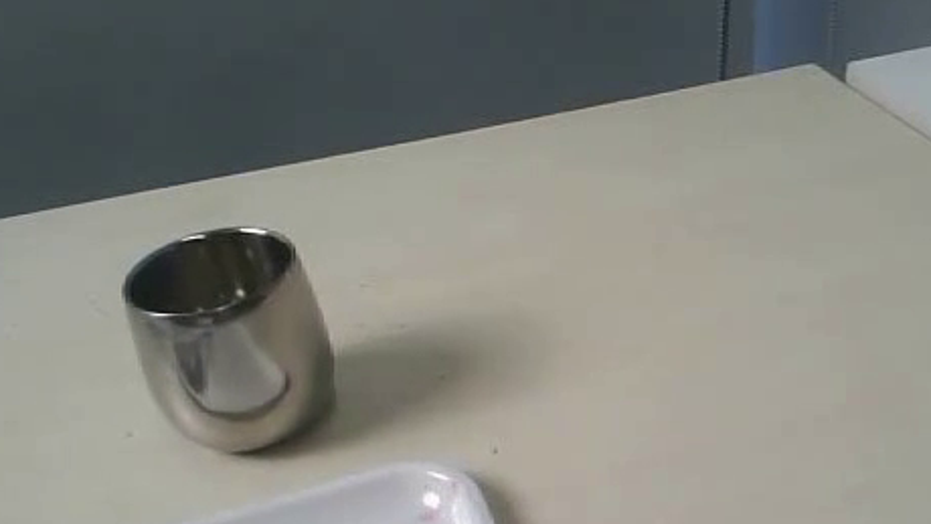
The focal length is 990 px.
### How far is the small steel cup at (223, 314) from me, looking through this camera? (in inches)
14.4 in.

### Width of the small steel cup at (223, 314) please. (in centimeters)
7.1 cm.

